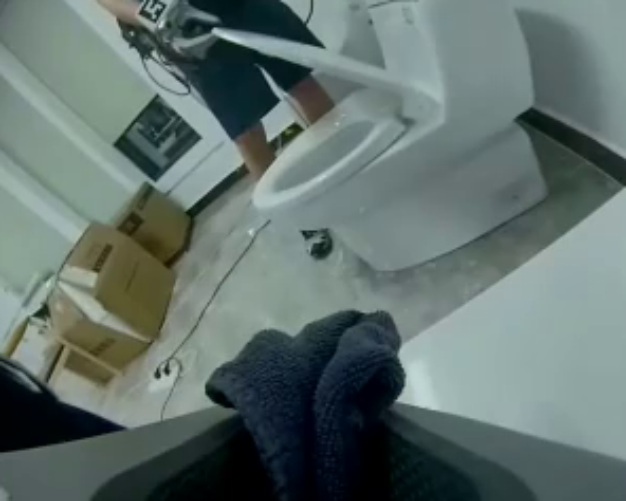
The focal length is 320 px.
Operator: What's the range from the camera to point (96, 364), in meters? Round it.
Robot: Approx. 1.79 meters.
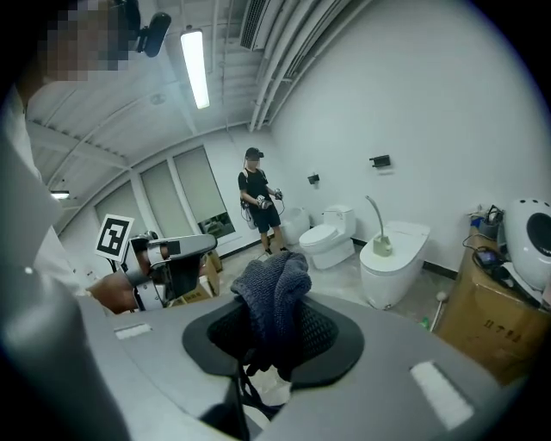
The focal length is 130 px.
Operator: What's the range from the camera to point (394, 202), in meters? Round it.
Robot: Approx. 1.04 meters.
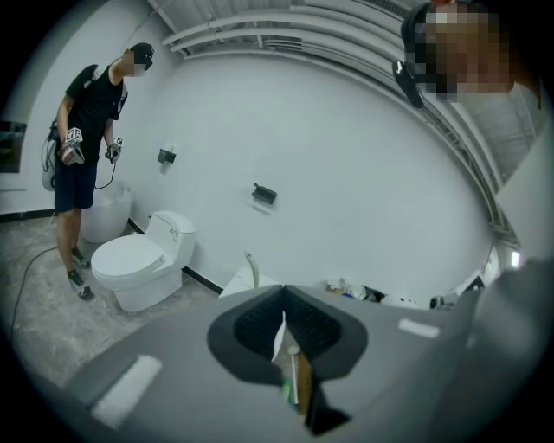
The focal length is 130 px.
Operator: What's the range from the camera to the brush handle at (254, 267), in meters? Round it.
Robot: Approx. 0.39 meters.
